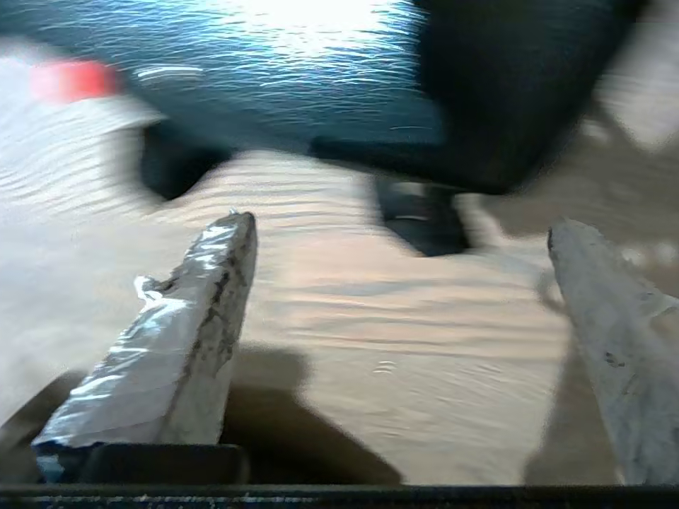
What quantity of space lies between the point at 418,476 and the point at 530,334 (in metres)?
0.254

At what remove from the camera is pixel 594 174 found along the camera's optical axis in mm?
315

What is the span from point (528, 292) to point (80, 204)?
0.394 metres

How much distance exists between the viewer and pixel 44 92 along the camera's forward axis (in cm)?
35.2

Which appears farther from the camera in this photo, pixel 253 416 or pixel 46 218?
pixel 253 416

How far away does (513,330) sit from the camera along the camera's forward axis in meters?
0.403

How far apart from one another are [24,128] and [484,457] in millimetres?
553

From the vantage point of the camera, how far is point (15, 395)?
0.573 metres

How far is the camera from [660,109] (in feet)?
0.938

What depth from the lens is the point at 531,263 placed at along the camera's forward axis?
363 mm

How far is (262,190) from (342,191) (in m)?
0.065

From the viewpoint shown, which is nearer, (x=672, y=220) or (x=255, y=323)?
(x=672, y=220)

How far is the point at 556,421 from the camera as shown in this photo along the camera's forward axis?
460 millimetres

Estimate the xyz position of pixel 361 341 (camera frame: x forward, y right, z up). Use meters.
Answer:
(0.438, 0.022, -0.083)

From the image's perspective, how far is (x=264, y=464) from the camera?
21.05 inches

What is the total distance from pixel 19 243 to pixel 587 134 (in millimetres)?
495

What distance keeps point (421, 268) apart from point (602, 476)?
1.167 ft

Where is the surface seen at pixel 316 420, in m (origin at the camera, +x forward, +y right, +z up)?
(0.516, -0.025, -0.189)

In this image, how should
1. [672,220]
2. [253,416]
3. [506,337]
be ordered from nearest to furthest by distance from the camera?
1. [672,220]
2. [506,337]
3. [253,416]

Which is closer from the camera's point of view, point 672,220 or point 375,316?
point 672,220

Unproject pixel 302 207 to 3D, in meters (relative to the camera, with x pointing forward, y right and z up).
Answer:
(0.370, -0.029, 0.038)

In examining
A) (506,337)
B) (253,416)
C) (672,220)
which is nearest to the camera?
(672,220)

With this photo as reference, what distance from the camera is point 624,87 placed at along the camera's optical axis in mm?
282
